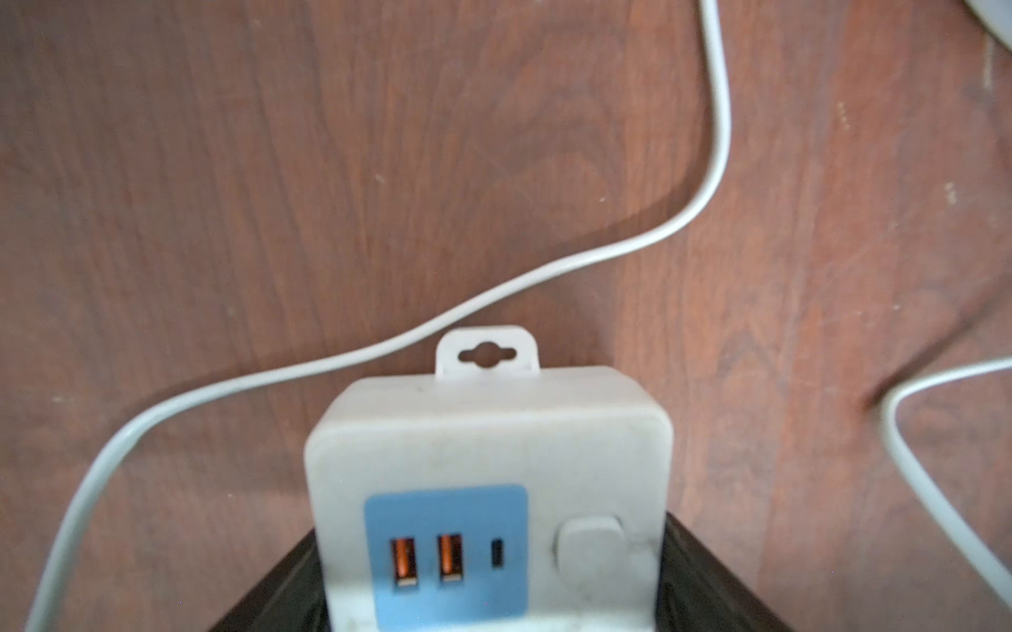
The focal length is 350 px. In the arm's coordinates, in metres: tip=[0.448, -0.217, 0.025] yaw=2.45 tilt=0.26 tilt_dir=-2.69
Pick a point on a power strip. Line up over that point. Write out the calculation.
Power strip: at (486, 479)
Going straight down, the gripper lands at: (501, 519)
Offset right in the image ≈ -0.005 m
Offset up in the image ≈ 0.028 m
Image right, in the arm's axes = (cos(yaw), sin(yaw)) = (cos(2.45), sin(2.45)) = (-0.770, 0.638)
Image up, in the arm's axes = (-sin(yaw), cos(yaw)) = (-0.638, -0.770)
Move = offset right · image right + offset up · image up = -0.005 · (-0.770, 0.638) + 0.028 · (-0.638, -0.770) = (-0.014, -0.025) m
Target = tip + move = (0.448, -0.217) + (-0.014, -0.025) = (0.434, -0.242) m
Length of the move = √((-0.014)² + (-0.025)²) = 0.029 m
Lined up to begin with (within 0.02 m)? 0.029 ≥ 0.02, so no
